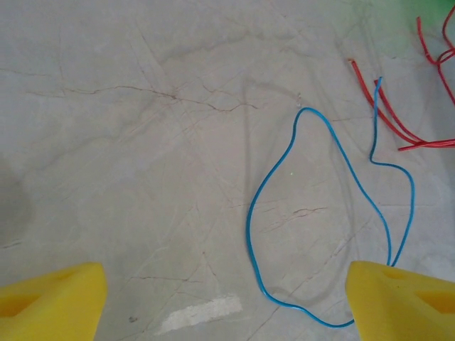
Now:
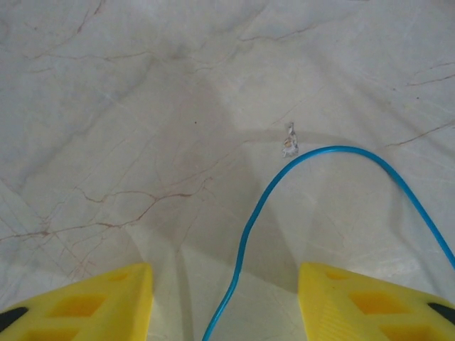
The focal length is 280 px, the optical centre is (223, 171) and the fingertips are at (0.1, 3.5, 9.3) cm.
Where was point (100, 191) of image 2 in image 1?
[212, 86]
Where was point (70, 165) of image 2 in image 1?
[197, 63]
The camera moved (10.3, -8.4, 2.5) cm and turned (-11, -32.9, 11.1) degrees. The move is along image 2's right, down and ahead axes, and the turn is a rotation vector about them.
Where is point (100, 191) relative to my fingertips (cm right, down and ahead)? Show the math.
Same point in image 1: (212, 86)
Lens distortion: small
With the camera's turn undone = (212, 86) rotated by (11, 32.9, -11.1) degrees = (367, -10)
Parallax in x = 367 - 100 = 267 px
Pixels from centre = 367 - 223 = 144 px
Depth = (focal length * move right - pixels from centre * move ahead) / parallax = (280 * 10.3 - 144 * 2.5) / 267 = (2884 - 360) / 267 = 2524 / 267 = 9.5 cm
Right of the camera = (x - centre x) * depth / focal length = (100 - 223) * 9.5 / 280 = -4.2 cm
Down from the camera = (y - centre y) * depth / focal length = (191 - 171) * 9.5 / 280 = 0.7 cm
Offset = (right, down, depth) - fingertips = (-4.2, 0.7, 9.5) - (0.1, 3.5, 9.3) = (-4.3, -2.8, 0.2) cm
Between the fingers? no
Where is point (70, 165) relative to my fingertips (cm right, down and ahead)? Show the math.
Same point in image 1: (197, 63)
Lens distortion: small
With the camera's turn undone = (197, 63) rotated by (11, 32.9, -11.1) degrees = (342, -30)
Parallax in x = 342 - 70 = 272 px
Pixels from centre = 342 - 223 = 119 px
Depth = (focal length * move right - pixels from centre * move ahead) / parallax = (280 * 10.3 - 119 * 2.5) / 272 = (2884 - 297.5) / 272 = 2586.5 / 272 = 9.5 cm
Right of the camera = (x - centre x) * depth / focal length = (70 - 223) * 9.5 / 280 = -5.2 cm
Down from the camera = (y - centre y) * depth / focal length = (165 - 171) * 9.5 / 280 = -0.2 cm
Offset = (right, down, depth) - fingertips = (-5.2, -0.2, 9.5) - (0.1, 3.5, 9.3) = (-5.3, -3.7, 0.2) cm
Between the fingers? no
